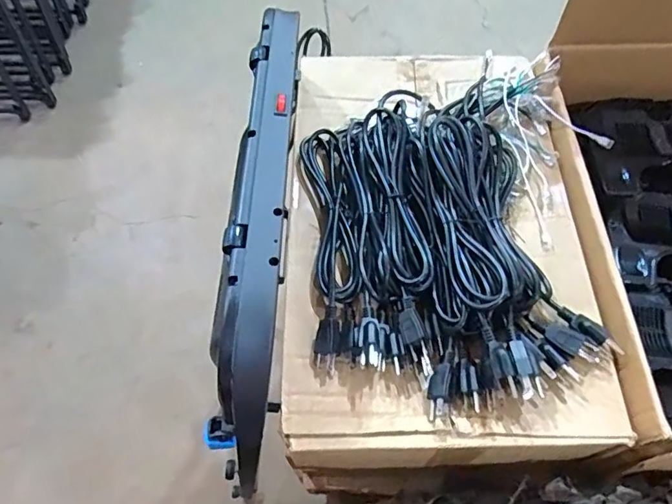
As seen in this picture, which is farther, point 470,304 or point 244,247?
point 470,304

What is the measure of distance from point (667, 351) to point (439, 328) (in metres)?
0.314

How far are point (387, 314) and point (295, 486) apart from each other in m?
0.963

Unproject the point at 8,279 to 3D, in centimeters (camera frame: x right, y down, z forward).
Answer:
(-108.4, 9.1, 166.8)

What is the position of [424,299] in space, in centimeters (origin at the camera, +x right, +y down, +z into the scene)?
(9.6, 5.1, 54.7)

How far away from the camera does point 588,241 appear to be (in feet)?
1.866

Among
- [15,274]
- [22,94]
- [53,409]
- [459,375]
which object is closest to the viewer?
[459,375]

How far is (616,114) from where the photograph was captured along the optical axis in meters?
0.734

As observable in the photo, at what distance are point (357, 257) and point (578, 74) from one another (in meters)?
0.439

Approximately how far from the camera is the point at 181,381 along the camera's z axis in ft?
4.813

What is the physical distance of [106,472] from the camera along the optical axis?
1.353 meters

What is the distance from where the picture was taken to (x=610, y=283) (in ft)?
1.762

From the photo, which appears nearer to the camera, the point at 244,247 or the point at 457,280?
the point at 244,247

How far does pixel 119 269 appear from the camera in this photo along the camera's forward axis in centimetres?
169.7

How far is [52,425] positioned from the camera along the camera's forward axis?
1432mm

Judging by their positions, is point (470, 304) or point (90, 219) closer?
point (470, 304)

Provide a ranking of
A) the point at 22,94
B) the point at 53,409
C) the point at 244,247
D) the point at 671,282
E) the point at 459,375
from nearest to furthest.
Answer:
the point at 244,247 → the point at 459,375 → the point at 671,282 → the point at 53,409 → the point at 22,94

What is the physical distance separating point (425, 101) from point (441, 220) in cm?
16.3

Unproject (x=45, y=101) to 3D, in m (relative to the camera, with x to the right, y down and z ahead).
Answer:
(-1.190, -0.618, 2.068)

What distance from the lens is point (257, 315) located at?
416 millimetres

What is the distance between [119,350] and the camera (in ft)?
5.110

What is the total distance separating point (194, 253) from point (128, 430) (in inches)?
23.08

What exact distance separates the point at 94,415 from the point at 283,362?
45.87 inches
